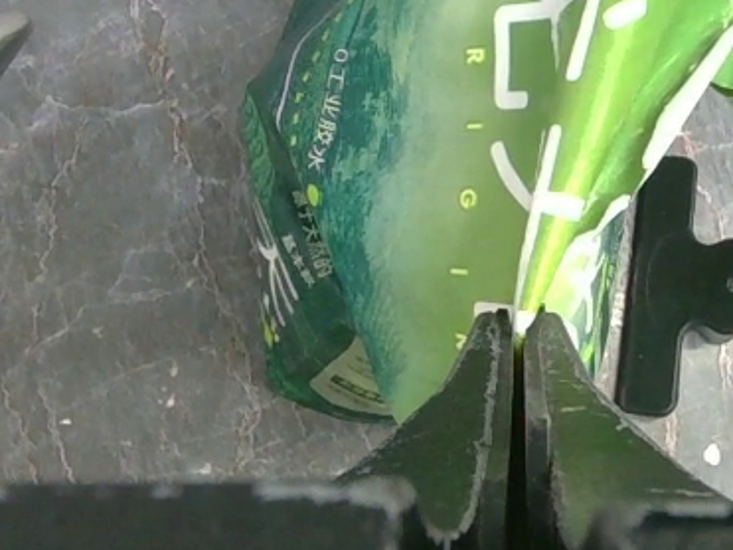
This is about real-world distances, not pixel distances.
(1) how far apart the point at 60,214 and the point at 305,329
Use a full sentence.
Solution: Going straight from the point at 60,214 to the point at 305,329 covers 12.8 cm.
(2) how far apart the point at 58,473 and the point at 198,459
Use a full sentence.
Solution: Going straight from the point at 58,473 to the point at 198,459 covers 4.4 cm.
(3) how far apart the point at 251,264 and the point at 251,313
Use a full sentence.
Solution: Going straight from the point at 251,264 to the point at 251,313 covers 1.8 cm.
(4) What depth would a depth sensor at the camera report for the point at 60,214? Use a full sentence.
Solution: The distance between the lens and the point at 60,214 is 32.2 cm.
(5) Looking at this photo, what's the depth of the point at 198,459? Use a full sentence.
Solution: The point at 198,459 is at a depth of 30.6 cm.
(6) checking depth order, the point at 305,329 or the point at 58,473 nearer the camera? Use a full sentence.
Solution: Between the point at 305,329 and the point at 58,473, the one more in the foreground is the point at 305,329.
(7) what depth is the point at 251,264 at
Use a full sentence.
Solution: The distance from the camera to the point at 251,264 comes out to 31.9 cm.
